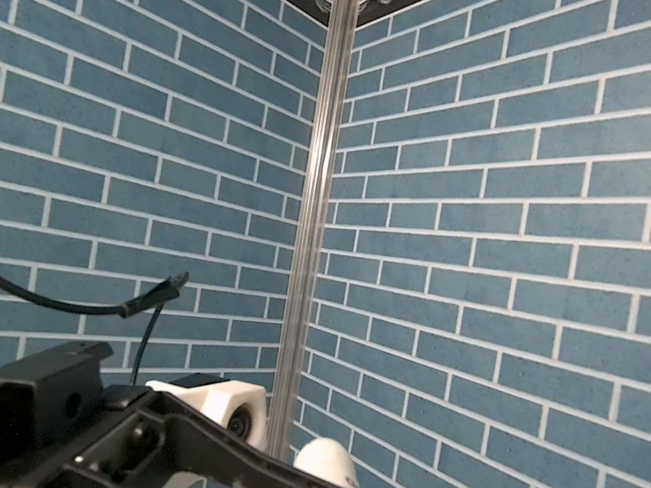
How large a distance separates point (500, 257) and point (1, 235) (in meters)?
0.594

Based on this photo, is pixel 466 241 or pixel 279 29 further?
pixel 279 29

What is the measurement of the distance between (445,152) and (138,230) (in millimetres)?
438

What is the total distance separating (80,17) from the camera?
1.986 feet

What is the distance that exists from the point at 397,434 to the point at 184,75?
0.564m

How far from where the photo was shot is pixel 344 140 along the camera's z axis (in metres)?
0.829

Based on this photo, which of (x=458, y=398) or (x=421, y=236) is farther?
(x=421, y=236)

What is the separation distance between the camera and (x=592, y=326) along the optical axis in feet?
1.556

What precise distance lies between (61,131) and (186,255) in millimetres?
219

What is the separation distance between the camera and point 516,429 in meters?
0.515

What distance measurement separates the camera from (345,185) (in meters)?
0.810

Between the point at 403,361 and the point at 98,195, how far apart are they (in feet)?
1.511

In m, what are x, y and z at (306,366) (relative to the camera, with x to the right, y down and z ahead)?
(-0.032, 0.205, 0.814)

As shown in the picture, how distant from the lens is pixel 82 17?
0.607 m

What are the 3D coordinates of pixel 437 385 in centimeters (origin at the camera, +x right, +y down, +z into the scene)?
(14.7, 17.5, 60.2)

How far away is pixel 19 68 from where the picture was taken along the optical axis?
56.5 cm

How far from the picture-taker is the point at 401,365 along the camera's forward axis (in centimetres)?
65.3

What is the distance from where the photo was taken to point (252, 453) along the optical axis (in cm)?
14.2

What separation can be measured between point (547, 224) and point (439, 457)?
29.8 cm

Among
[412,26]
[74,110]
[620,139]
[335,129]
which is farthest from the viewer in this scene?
[335,129]

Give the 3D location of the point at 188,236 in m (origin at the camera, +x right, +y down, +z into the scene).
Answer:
(-0.204, -0.007, 0.707)

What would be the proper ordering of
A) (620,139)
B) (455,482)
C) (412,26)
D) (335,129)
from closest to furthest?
1. (620,139)
2. (455,482)
3. (412,26)
4. (335,129)

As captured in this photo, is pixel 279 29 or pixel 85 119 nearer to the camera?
pixel 85 119
